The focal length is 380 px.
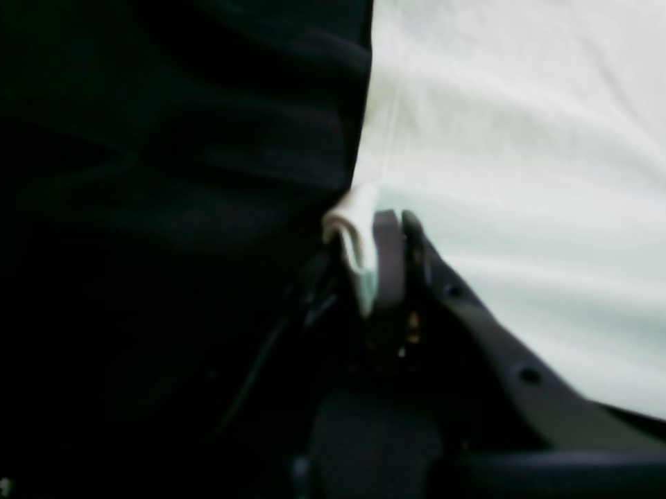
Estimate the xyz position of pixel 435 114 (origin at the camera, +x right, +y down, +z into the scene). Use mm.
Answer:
(63, -84, 227)

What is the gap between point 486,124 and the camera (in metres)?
0.223

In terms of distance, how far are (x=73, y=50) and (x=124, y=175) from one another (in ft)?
0.236

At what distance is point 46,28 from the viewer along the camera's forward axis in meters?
0.223

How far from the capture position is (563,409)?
0.175ft

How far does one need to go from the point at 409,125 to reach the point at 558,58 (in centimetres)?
11.4

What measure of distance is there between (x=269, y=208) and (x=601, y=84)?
22.8cm

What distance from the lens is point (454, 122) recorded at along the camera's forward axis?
0.738 ft

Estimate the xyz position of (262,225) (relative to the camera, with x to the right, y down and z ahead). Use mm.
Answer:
(-39, -13, 219)

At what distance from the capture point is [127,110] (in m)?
0.229

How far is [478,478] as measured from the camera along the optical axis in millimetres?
44

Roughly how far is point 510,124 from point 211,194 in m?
0.183

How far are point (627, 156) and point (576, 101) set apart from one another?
1.86 inches

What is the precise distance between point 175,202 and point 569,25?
278 mm

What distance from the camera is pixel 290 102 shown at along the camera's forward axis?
0.773ft

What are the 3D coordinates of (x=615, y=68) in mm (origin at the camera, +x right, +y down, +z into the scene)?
(189, -121, 230)

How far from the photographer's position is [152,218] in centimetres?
22.2

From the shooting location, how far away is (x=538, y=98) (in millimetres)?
224
